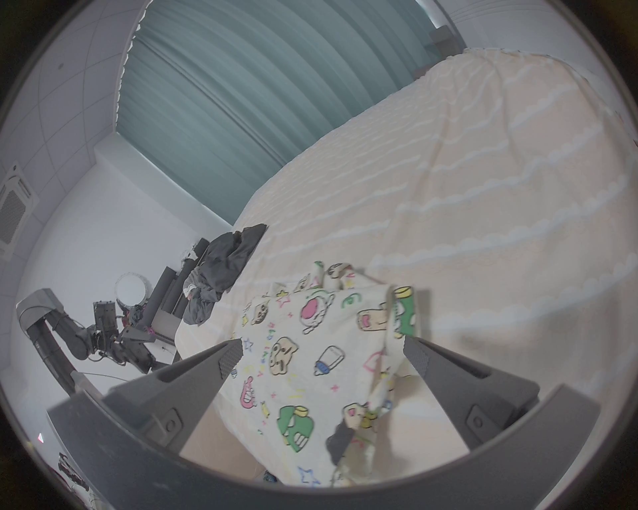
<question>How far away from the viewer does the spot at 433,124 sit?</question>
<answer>Approximately 0.288 meters.</answer>
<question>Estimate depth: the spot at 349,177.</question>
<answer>Approximately 0.414 meters.</answer>
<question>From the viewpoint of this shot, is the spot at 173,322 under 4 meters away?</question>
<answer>Yes.</answer>
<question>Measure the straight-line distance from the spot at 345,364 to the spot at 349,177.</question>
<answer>Approximately 0.407 meters.</answer>
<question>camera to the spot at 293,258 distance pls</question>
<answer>Approximately 0.365 meters.</answer>
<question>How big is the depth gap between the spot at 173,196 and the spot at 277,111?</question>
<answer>Approximately 0.808 meters.</answer>
